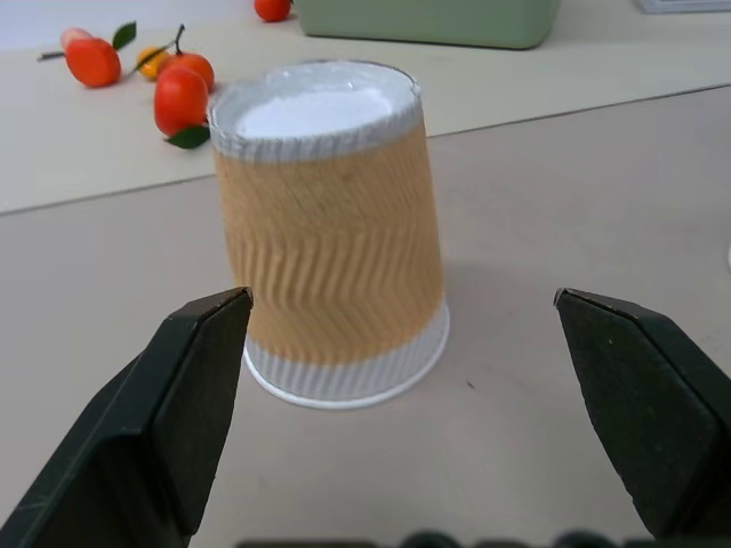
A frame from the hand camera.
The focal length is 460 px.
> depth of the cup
about 0.129 m
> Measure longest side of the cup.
about 0.113 m
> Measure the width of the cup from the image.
about 0.069 m
